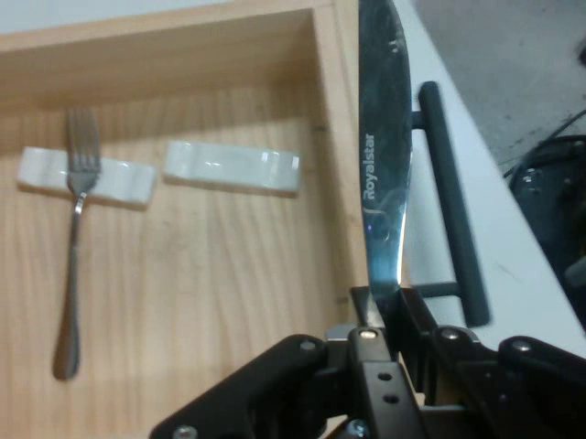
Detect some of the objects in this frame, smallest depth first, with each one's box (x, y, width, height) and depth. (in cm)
- wooden drawer box: [0, 0, 366, 439], 41.7 cm
- silver fork: [53, 109, 48, 271], 44.0 cm

